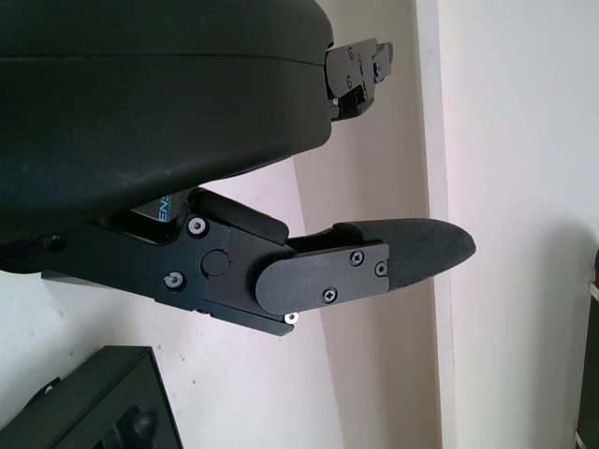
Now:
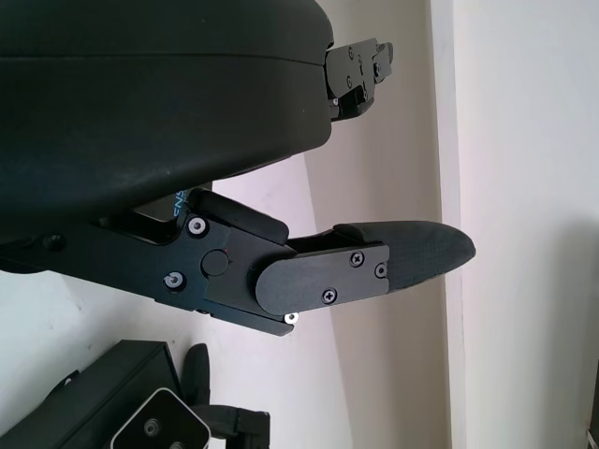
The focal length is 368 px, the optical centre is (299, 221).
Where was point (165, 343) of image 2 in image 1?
[150, 348]
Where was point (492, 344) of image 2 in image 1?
[481, 346]
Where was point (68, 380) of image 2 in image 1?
[49, 387]
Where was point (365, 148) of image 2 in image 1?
[354, 152]
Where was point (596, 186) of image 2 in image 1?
[580, 189]
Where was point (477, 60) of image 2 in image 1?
[463, 65]
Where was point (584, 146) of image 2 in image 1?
[568, 150]
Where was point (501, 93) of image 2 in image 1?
[487, 97]
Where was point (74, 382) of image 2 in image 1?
[56, 389]
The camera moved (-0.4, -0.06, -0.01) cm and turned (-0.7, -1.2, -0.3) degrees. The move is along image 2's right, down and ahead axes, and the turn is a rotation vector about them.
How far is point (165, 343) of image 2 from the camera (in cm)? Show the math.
In image 1: (150, 348)
Lens distortion: small
Without the rotation = (150, 348) rotated by (0.7, 1.2, 0.3) degrees = (159, 341)
Disparity in x = 159 − 165 = -6 px, too small to triangulate
Depth ≈ 22.4 cm
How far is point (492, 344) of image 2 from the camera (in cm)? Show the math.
In image 1: (481, 346)
Lens distortion: small
Without the rotation = (481, 346) rotated by (0.7, 1.2, 0.3) degrees = (489, 343)
Disparity in x = 489 − 492 = -3 px, too small to triangulate
Depth ≈ 57.0 cm
